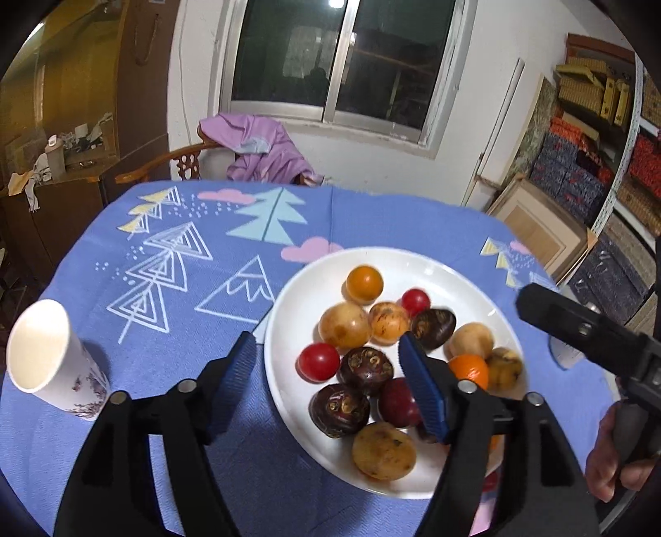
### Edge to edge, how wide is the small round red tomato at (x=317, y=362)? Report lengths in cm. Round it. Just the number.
3

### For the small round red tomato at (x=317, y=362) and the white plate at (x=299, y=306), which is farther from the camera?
white plate

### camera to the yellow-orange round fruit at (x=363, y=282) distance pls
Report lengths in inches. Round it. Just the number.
9

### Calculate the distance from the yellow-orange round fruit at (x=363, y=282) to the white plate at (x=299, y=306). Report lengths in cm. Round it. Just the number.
7

